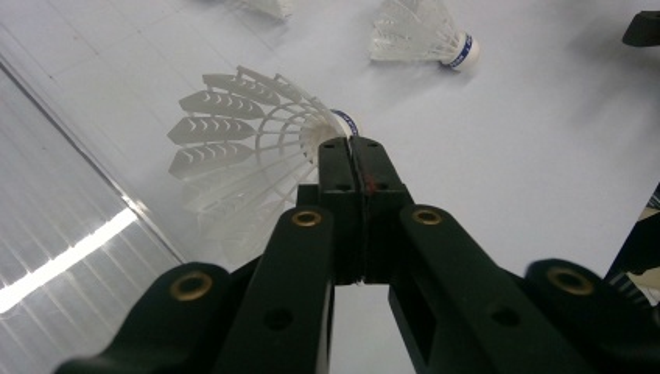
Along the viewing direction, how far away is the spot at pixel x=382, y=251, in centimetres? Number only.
9.0
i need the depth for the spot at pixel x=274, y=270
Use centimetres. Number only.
6.4
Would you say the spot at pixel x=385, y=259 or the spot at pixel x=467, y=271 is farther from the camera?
spot at pixel x=385, y=259
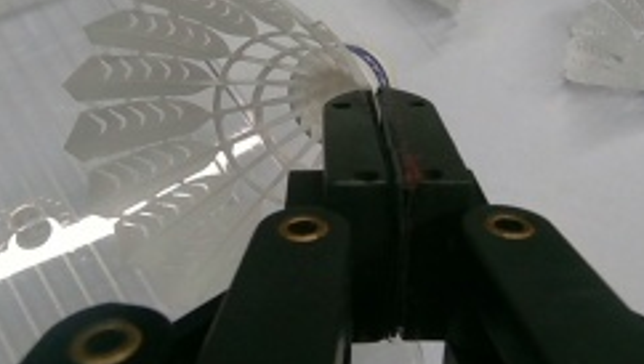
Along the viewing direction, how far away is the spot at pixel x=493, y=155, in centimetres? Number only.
34.7
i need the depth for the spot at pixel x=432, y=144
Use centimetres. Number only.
10.1
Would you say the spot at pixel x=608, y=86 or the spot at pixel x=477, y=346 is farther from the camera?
spot at pixel x=608, y=86
